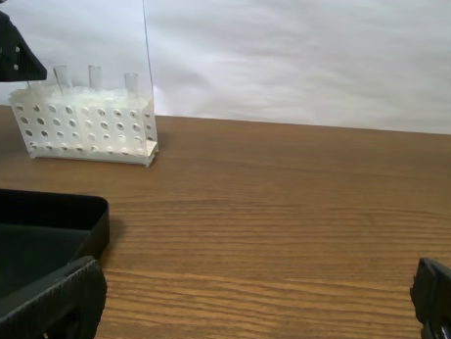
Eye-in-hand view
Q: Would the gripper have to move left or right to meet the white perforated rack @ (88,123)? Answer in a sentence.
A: Compared with the jaws, the white perforated rack @ (88,123) is off to the left.
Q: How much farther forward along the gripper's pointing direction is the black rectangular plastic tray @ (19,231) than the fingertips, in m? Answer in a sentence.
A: Projected onto the approach axis, the distance from the fingertips to the black rectangular plastic tray @ (19,231) comes to 0.162m.
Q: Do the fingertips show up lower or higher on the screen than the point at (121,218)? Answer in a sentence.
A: In the shot, the fingertips appear lower than the point at (121,218).
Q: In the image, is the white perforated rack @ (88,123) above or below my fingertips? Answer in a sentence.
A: The white perforated rack @ (88,123) appears above the fingertips in the image.
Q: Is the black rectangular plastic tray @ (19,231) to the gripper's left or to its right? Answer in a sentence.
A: For alignment with the black rectangular plastic tray @ (19,231), the direction of travel is left.
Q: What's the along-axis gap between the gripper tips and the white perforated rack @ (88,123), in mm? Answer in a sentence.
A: The forward distance from the fingertips along the gripper's pointing direction to the white perforated rack @ (88,123) is 321mm.
